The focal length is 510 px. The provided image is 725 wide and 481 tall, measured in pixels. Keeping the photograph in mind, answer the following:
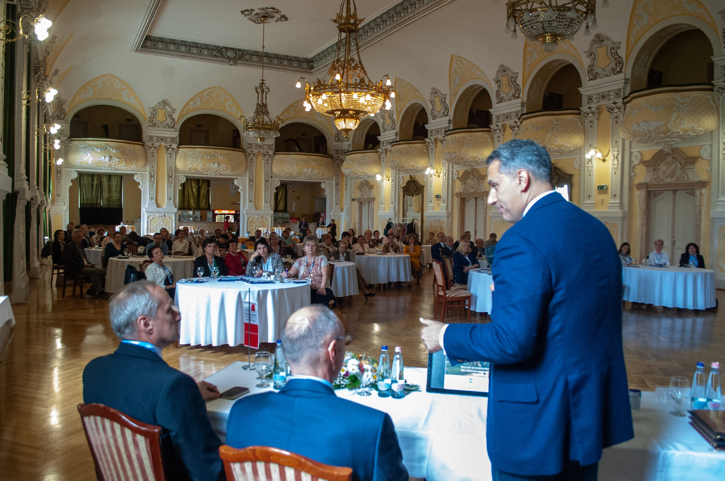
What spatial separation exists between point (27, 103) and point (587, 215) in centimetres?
1104

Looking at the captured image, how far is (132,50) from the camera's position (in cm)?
1727

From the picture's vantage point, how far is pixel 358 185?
22.3 metres

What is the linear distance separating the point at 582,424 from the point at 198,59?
19457mm

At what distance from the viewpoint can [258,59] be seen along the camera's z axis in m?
19.0

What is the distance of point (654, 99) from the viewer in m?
10.8

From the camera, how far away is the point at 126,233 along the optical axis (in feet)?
60.4

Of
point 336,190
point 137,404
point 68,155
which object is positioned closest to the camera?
point 137,404

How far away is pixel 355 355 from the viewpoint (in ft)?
8.65

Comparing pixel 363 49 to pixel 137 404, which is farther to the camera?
pixel 363 49

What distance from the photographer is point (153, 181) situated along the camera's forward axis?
19.9m

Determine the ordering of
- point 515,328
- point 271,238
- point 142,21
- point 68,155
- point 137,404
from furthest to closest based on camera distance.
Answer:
point 68,155, point 142,21, point 271,238, point 137,404, point 515,328

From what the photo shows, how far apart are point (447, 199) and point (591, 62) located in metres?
6.30

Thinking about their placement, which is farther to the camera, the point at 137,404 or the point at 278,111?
the point at 278,111

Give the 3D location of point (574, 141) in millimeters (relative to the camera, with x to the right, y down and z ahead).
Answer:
(5443, -2538, 12984)

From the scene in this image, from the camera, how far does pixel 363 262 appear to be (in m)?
11.0

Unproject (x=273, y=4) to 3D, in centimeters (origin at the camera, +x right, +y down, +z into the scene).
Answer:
(-242, -644, 1380)

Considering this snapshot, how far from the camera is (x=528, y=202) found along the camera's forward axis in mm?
1545

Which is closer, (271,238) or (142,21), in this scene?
(271,238)

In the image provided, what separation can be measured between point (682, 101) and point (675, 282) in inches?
175

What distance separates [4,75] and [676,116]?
489 inches

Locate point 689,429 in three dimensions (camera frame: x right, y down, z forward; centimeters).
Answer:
(131, 76, 203)

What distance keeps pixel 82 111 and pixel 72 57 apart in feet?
21.6
